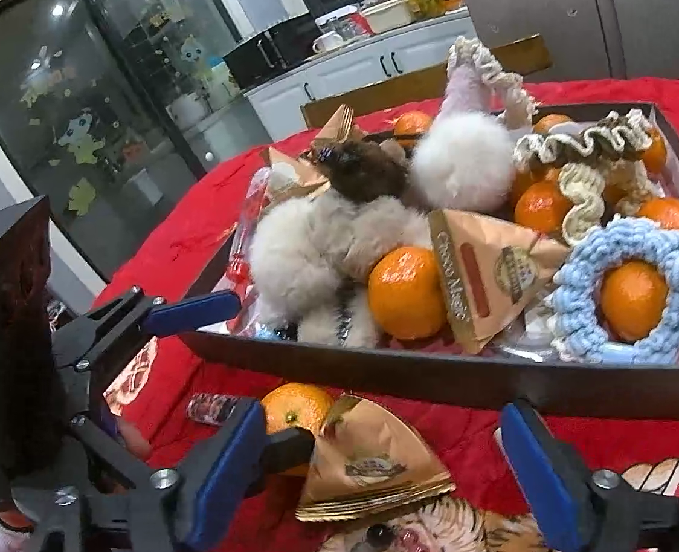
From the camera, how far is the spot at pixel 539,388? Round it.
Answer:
4 in
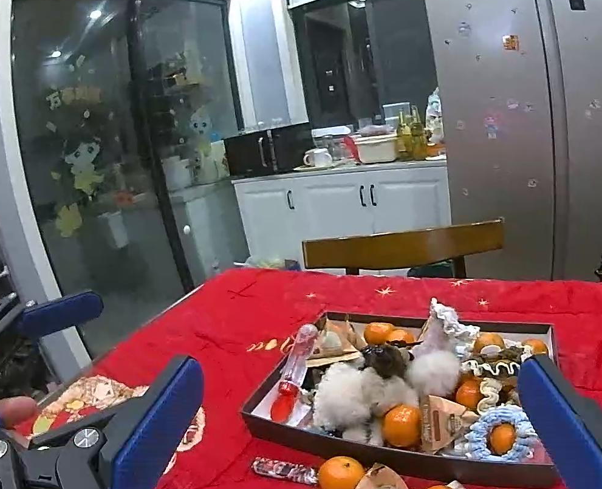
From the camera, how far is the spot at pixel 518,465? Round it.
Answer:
9 in
